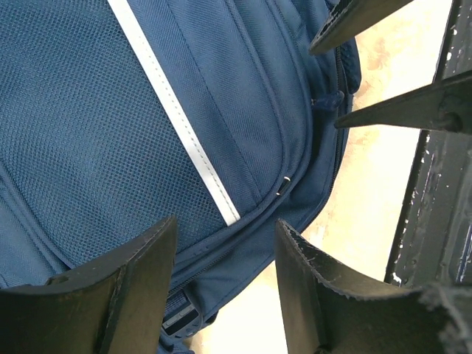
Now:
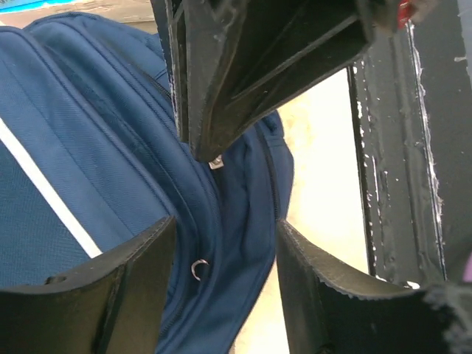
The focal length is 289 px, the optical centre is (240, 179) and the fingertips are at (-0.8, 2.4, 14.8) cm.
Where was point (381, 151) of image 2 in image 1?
[443, 152]
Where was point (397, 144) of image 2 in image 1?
[461, 151]
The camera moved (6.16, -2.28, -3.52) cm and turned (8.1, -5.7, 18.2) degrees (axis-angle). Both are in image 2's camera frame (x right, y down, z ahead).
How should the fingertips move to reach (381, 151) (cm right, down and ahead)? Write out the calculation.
Match in image 1: (443, 152)
Lens distortion: small
With the camera's turn undone = (443, 152) rotated by (-8.1, 5.7, -18.2) degrees = (470, 122)
Disparity in x = 470 - 381 = 89 px
Pixels from centre = 470 - 240 = 230 px
Depth = (focal length * move right - pixels from centre * move ahead) / disparity = (289 * 6.16 - 230 * (-3.52)) / 89 = (1780.24 - (-809.6)) / 89 = 2589.84 / 89 = 29.1 cm
Right of the camera = (x - centre x) * depth / focal length = (381 - 240) * 29.1 / 289 = 14.2 cm
Down from the camera = (y - centre y) * depth / focal length = (151 - 179) * 29.1 / 289 = -2.8 cm
Offset = (right, down, depth) - fingertips = (14.2, -2.8, 29.1) - (-0.8, 2.4, 14.8) = (15.0, -5.2, 14.3) cm
Is that point where the fingertips would close? no
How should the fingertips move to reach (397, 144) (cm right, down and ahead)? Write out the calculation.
Match in image 1: (461, 151)
Lens distortion: small
With the camera's turn undone = (461, 151) rotated by (-8.1, 5.7, -18.2) degrees = (489, 114)
Disparity in x = 489 - 397 = 92 px
Pixels from centre = 489 - 240 = 249 px
Depth = (focal length * move right - pixels from centre * move ahead) / disparity = (289 * 6.16 - 249 * (-3.52)) / 92 = (1780.24 - (-876.48)) / 92 = 2656.72 / 92 = 28.9 cm
Right of the camera: about 15.9 cm
Down from the camera: about -3.5 cm
Offset = (right, down, depth) - fingertips = (15.9, -3.5, 28.9) - (-0.8, 2.4, 14.8) = (16.7, -5.9, 14.1) cm
Is that point where the fingertips would close? no
